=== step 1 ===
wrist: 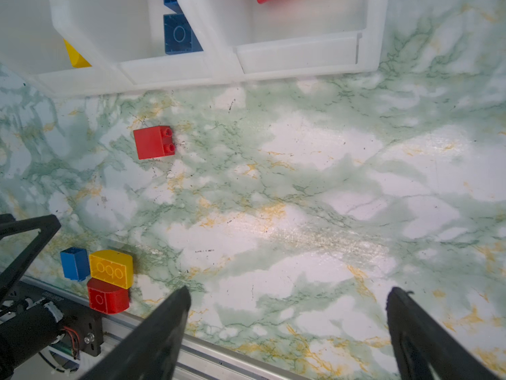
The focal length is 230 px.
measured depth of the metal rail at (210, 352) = 0.289 m
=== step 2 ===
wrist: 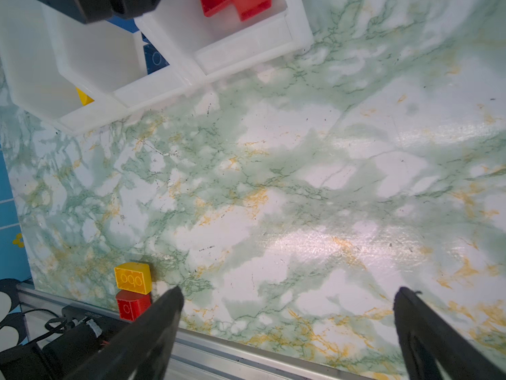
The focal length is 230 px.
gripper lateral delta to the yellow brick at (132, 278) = Left by 0.221 m
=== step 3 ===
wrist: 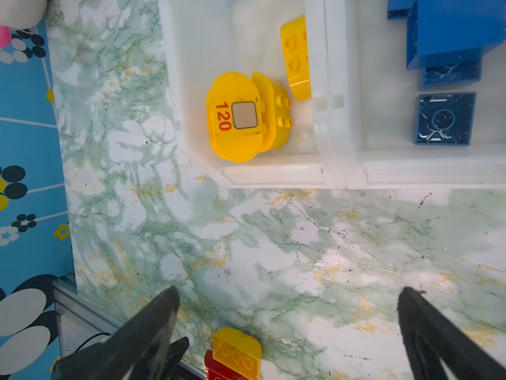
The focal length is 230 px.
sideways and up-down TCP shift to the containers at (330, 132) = Right by 0.027 m, up by 0.048 m
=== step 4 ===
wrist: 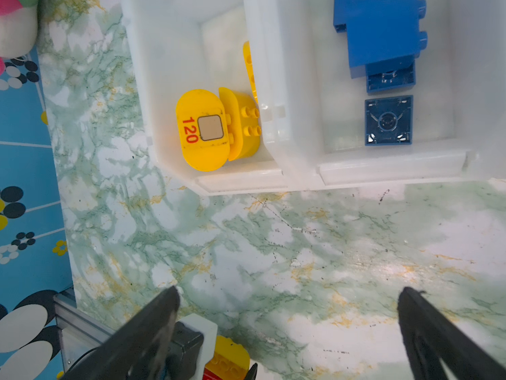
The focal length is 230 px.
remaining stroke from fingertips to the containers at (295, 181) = 0.099 m
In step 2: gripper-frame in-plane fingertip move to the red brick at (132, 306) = Left by 0.223 m, down by 0.230 m
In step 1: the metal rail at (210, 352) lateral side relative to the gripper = Left
